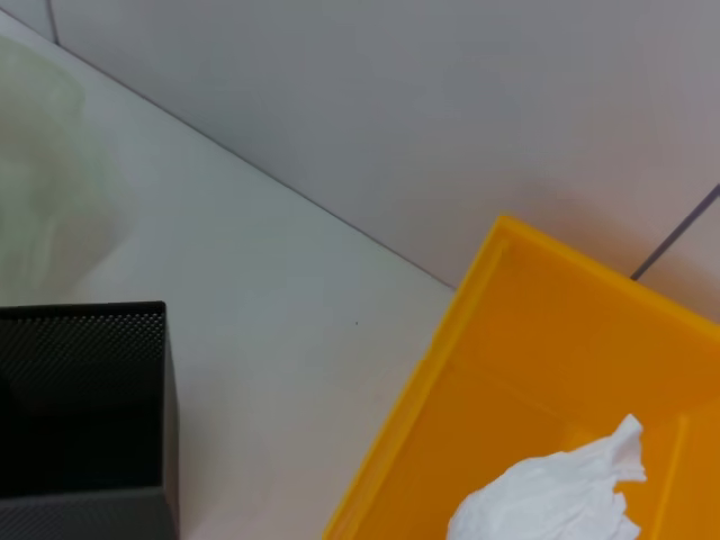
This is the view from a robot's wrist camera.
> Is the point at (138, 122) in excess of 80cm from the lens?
no
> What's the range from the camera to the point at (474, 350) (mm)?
389mm
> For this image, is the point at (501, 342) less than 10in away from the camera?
no
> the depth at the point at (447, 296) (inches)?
16.8in
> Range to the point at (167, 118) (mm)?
461mm
